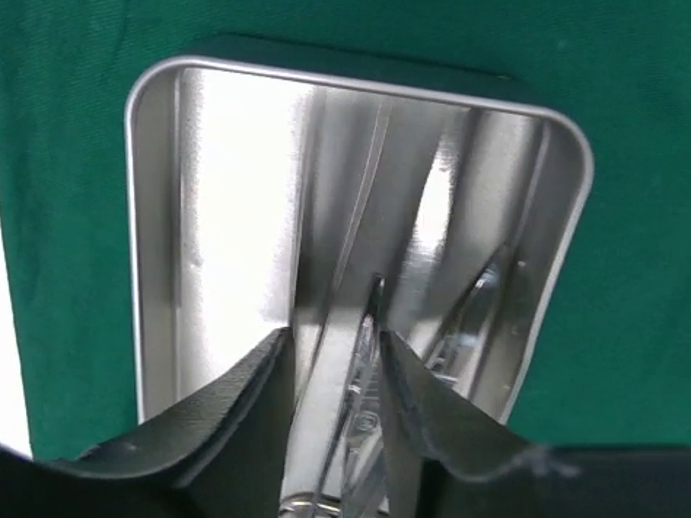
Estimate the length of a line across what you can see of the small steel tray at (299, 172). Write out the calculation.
True size ~ 9.5 cm
Edge pixels: (131, 248), (543, 309)
Size in the image = sqrt((543 - 131)**2 + (309 - 248)**2) = 416 px
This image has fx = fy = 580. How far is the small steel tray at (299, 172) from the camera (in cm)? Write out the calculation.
Depth = focal length * true size / size in the image = 580 * 9.5 / 416 = 13.2 cm
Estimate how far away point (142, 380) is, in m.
0.140
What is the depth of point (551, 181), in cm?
13.2
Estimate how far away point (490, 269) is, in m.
0.150
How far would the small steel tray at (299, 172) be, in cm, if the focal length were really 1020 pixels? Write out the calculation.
Depth = focal length * true size / size in the image = 1020 * 9.5 / 416 = 23.3 cm
